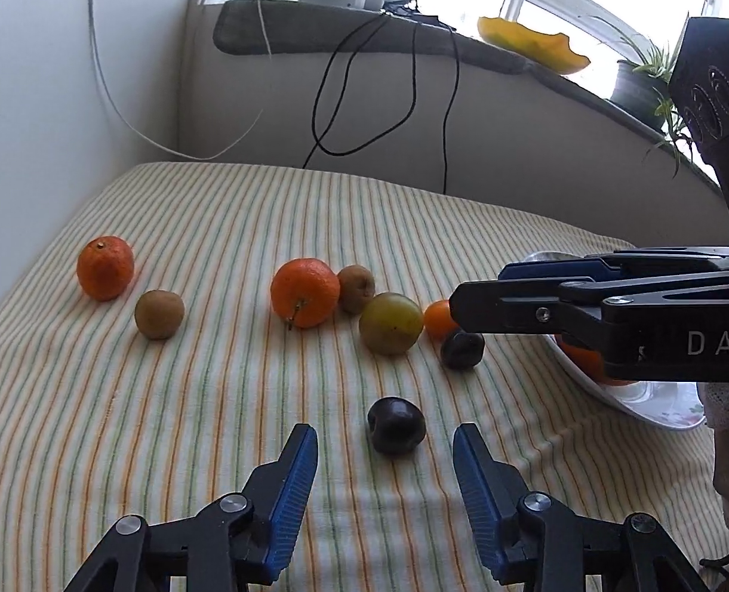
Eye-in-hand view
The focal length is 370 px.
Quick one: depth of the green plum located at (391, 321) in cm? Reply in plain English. Estimated at 18.1 centimetres.
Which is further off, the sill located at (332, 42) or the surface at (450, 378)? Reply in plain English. Farther: the sill located at (332, 42)
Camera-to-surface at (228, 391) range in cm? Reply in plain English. Maybe 15.3 centimetres.
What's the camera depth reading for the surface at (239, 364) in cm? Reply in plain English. 16.6 centimetres.
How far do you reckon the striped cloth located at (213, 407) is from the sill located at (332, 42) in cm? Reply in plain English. About 44.6 centimetres, straight-line.
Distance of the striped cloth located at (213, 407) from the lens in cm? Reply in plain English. 14.6 centimetres from the camera.
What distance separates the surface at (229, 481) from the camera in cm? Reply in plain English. About 12.2 centimetres.
